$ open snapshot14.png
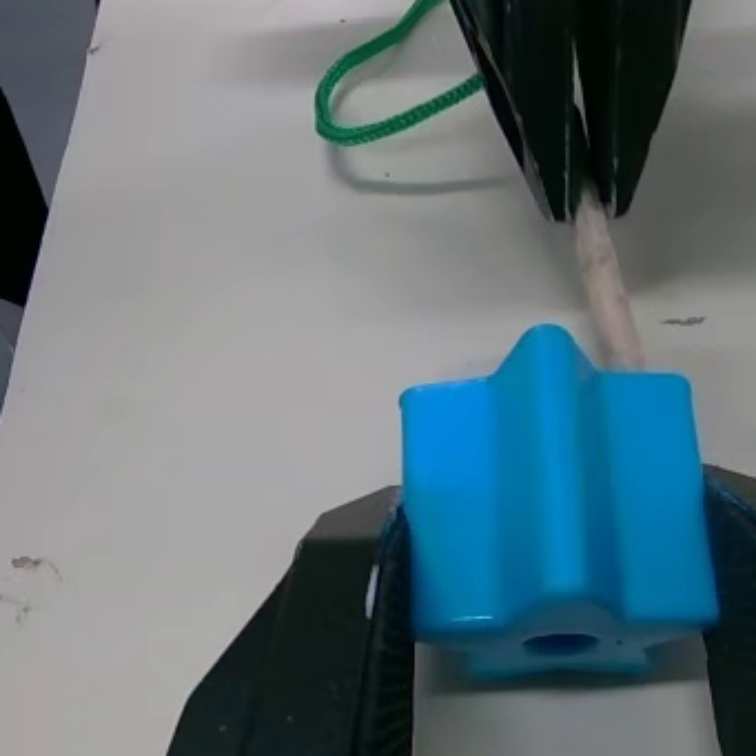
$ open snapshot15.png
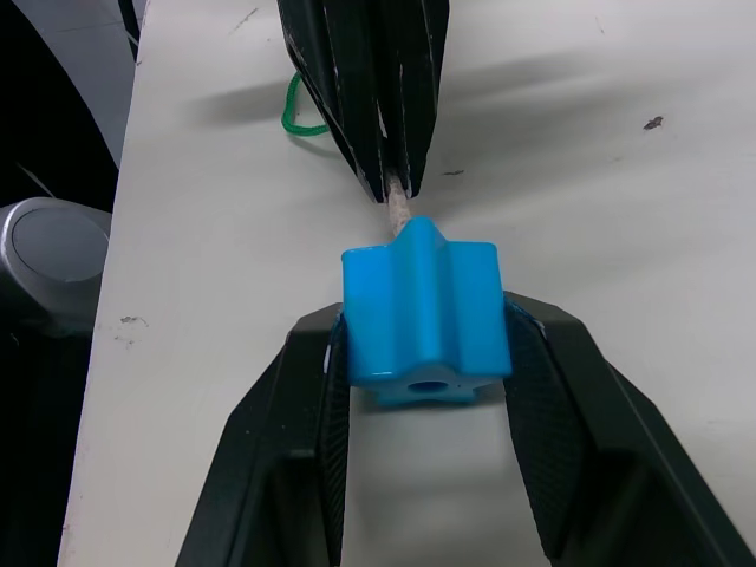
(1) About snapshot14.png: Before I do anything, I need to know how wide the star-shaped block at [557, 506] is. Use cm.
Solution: 3.0
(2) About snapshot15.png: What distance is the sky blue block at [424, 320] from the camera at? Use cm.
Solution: 7.6
